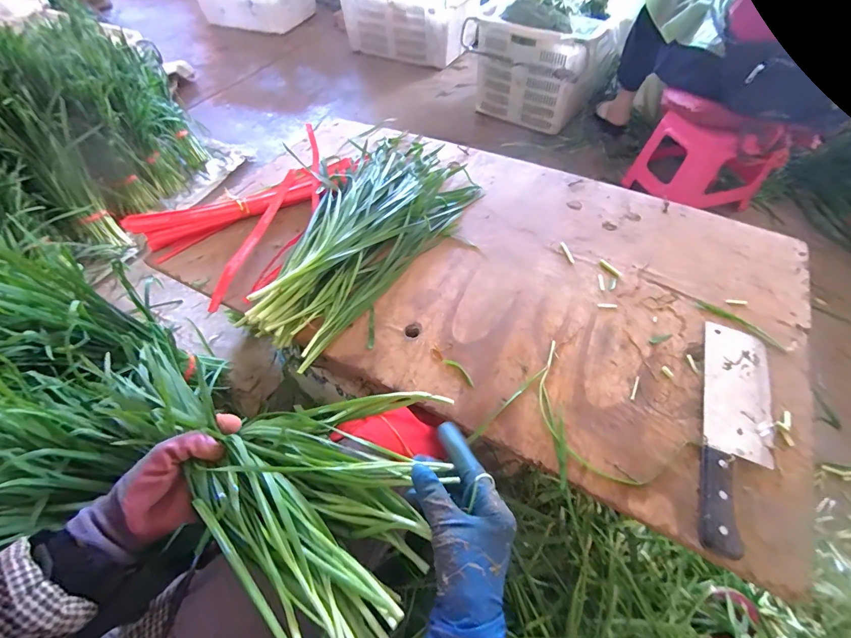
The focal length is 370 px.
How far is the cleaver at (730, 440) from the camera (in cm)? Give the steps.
Opposite edges: (741, 331), (733, 559)
Actual size ≈ 24.4 cm
Size in the image = √((741 − 733)² + (559 − 331)²) = 228 px
Distance from the camera = focal length × actual size ÷ size in the image = 370 × 24.4 ÷ 228 = 39.6 cm
